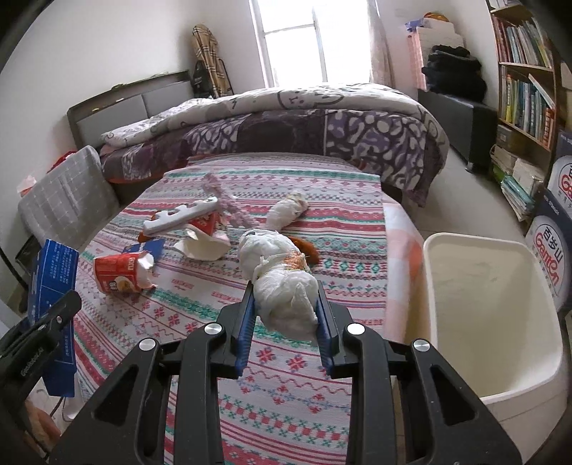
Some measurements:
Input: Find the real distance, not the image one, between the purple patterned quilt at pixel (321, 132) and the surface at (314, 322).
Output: around 21.3 inches
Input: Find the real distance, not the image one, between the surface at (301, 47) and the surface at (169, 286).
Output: around 110.6 inches
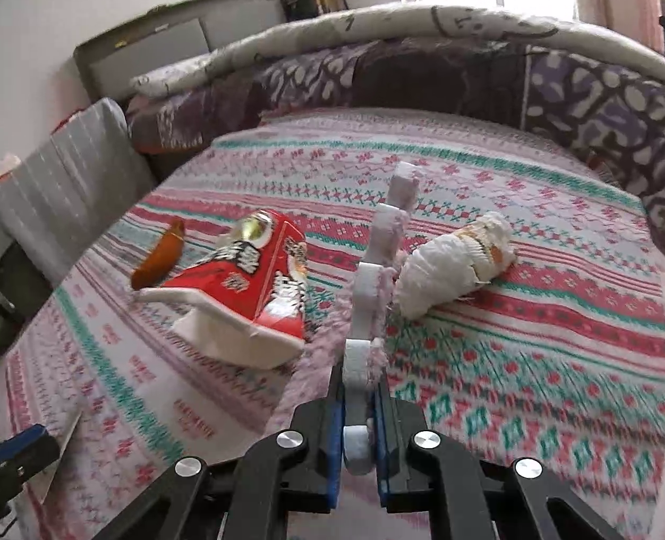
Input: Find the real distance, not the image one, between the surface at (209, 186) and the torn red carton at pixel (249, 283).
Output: around 10.5 inches
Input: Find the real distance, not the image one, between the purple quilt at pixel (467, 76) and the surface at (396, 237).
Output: around 15.9 inches
